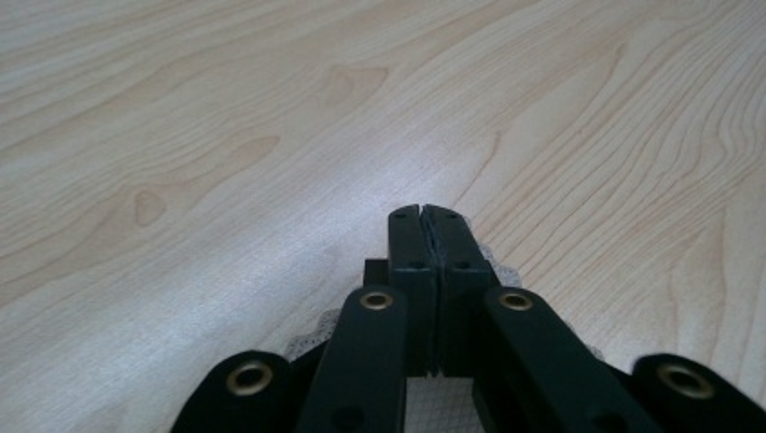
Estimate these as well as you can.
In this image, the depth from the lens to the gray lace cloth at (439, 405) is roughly 132 mm.
